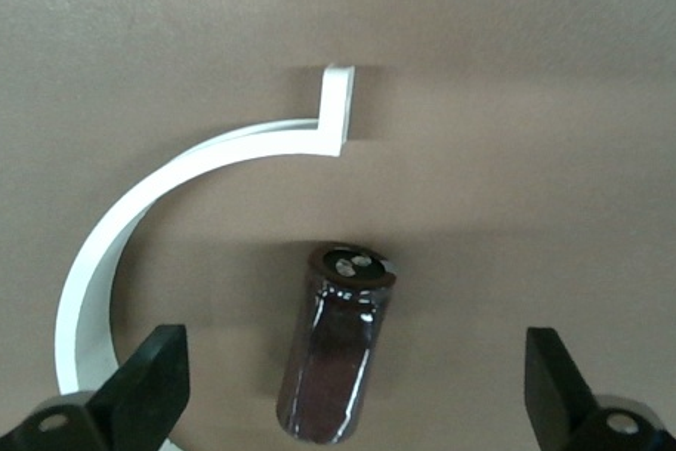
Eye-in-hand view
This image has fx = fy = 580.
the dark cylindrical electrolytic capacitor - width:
26 mm
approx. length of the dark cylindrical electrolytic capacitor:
66 mm
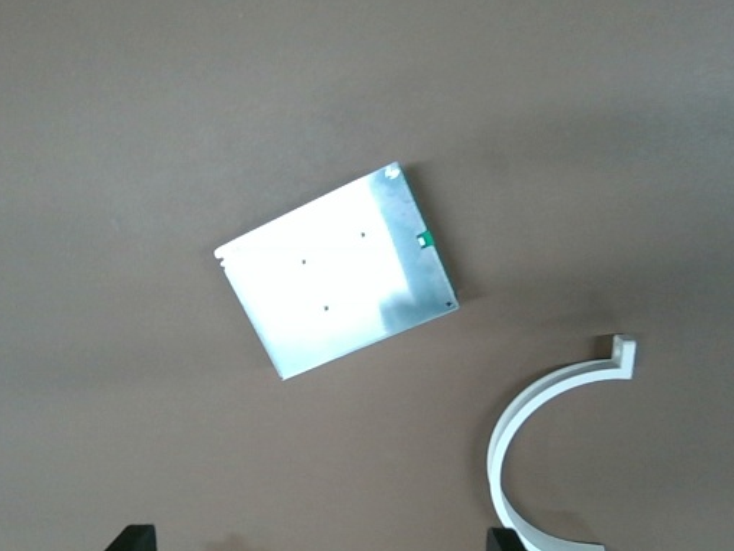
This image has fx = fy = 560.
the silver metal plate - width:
129 mm
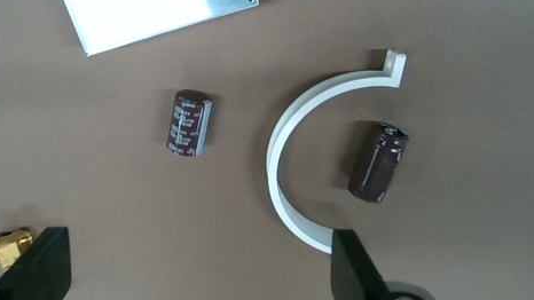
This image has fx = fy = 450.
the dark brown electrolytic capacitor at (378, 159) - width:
30 mm
